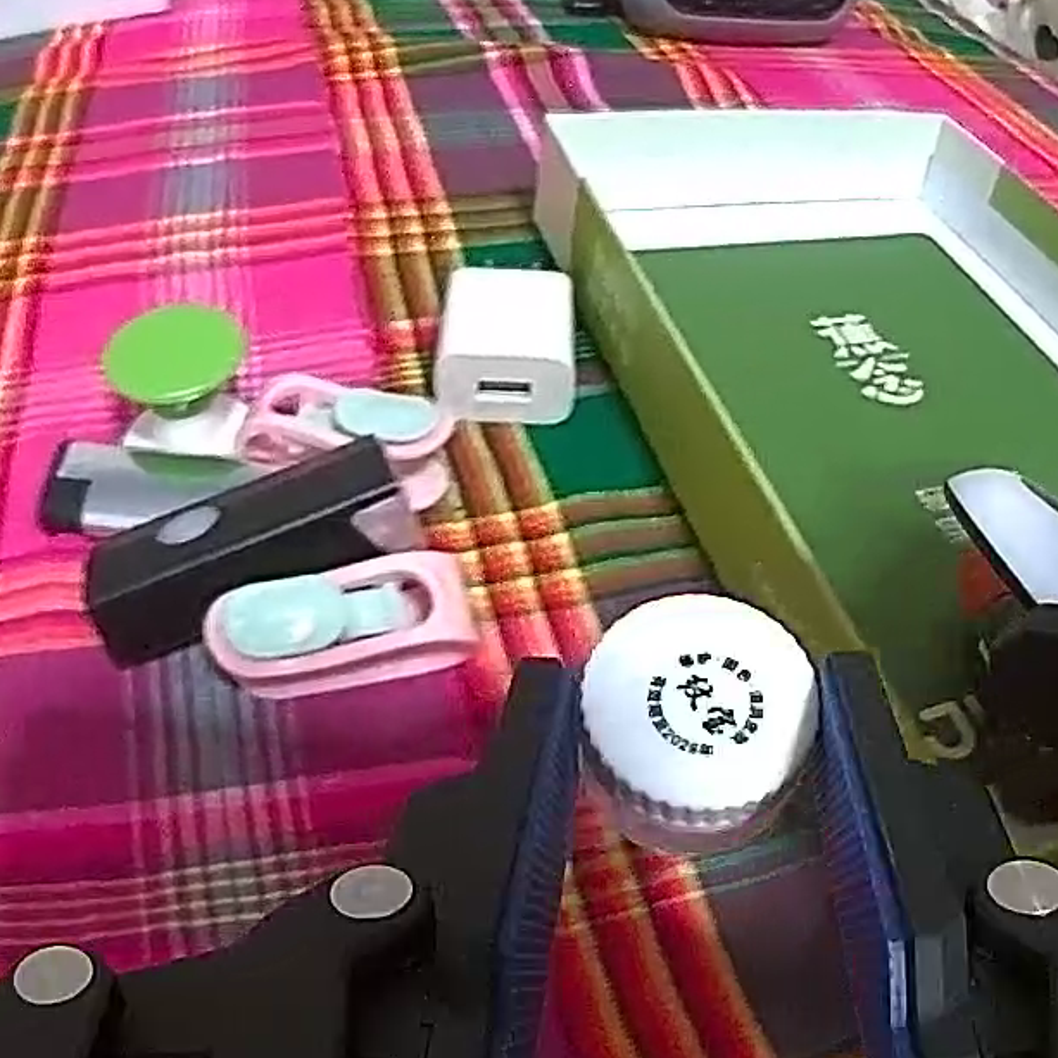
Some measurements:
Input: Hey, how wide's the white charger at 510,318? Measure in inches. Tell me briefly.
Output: A gripper closing on the white charger at 510,318 needs an opening of about 1.3 inches.
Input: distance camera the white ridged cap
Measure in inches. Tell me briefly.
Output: Seen from the camera, the white ridged cap lies at a depth of 4.4 inches.
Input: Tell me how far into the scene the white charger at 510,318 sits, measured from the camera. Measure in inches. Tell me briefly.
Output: The white charger at 510,318 is at a depth of 10.1 inches.
